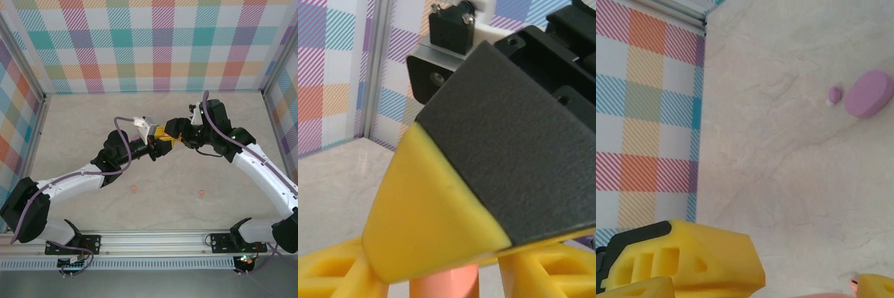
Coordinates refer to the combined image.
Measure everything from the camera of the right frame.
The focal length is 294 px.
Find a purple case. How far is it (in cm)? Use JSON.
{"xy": [870, 93], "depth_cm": 34.1}
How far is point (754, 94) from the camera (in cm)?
55.8
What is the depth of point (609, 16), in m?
0.667
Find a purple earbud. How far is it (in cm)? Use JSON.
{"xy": [834, 95], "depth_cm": 39.8}
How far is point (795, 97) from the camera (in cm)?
47.3
